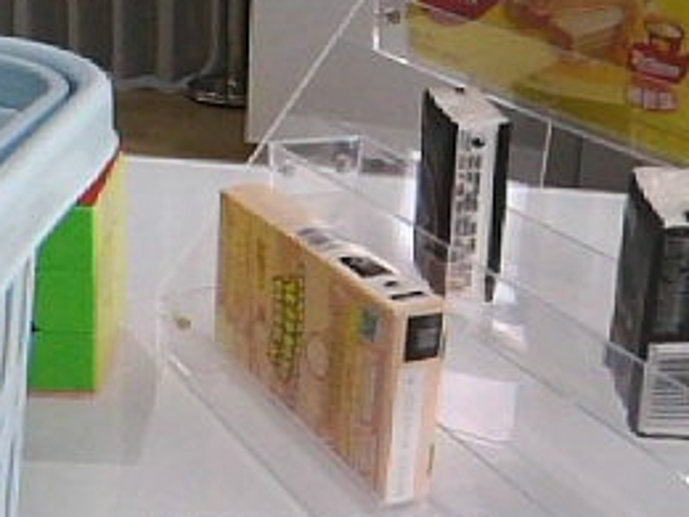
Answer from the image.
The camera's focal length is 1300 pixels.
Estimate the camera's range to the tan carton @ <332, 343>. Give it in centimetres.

51.7

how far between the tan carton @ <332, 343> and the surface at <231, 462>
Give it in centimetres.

6.8

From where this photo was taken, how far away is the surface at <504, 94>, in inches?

21.6

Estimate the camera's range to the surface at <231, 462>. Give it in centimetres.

53.6

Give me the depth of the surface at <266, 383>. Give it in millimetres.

572

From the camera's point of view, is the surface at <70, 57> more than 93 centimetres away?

No.

